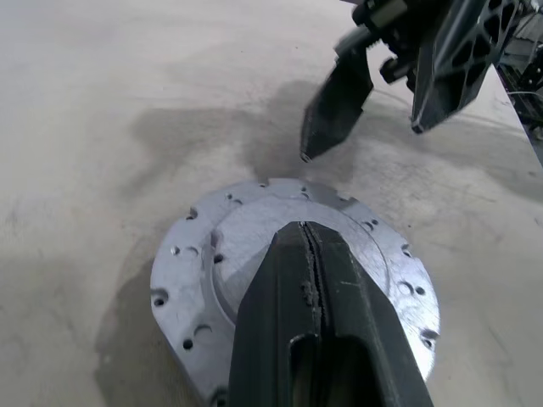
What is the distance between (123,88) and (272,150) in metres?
0.126

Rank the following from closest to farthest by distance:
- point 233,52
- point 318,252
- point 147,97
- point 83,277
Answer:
point 318,252 → point 83,277 → point 147,97 → point 233,52

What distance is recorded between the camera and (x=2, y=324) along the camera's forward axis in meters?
0.124

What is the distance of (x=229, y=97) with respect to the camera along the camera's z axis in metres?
0.261

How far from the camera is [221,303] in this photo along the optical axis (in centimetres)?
10.0

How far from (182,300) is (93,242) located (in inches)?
3.08

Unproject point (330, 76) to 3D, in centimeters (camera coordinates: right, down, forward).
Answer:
(3.3, -7.2, 18.7)

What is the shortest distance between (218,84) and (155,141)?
0.090 meters

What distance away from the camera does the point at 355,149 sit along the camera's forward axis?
24.2 cm

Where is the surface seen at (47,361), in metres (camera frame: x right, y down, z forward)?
(-0.081, 0.057, 0.118)

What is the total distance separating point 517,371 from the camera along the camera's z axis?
14.4 centimetres

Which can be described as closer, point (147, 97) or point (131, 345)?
point (131, 345)

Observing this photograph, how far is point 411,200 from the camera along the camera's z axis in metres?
0.214

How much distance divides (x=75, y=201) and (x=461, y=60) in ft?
0.604

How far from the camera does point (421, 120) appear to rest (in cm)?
11.5

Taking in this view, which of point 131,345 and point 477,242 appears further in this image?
point 477,242

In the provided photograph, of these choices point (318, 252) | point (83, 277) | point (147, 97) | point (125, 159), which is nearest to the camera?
point (318, 252)

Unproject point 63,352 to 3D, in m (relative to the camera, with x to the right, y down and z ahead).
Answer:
(-0.077, 0.055, 0.121)

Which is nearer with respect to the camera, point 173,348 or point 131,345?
point 173,348

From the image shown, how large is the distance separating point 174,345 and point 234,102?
0.204 m

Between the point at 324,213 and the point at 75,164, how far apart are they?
14.6cm

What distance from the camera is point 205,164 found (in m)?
0.203

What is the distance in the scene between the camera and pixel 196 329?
0.310ft
